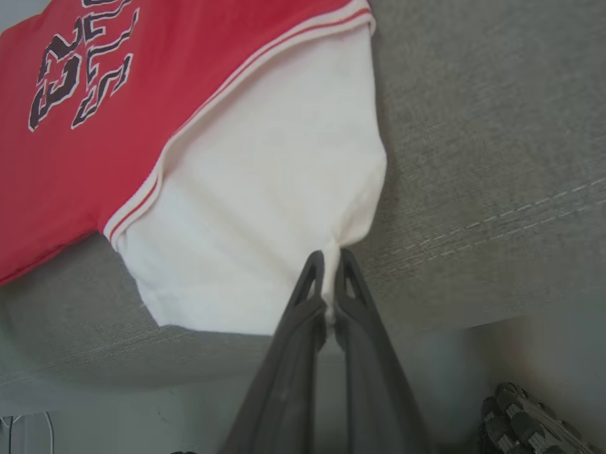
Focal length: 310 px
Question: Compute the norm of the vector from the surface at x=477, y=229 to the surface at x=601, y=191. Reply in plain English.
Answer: Just about 1.8 inches.

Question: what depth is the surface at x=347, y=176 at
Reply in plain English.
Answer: 4.6 inches.

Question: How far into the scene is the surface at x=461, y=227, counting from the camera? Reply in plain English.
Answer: About 4.7 inches from the camera.

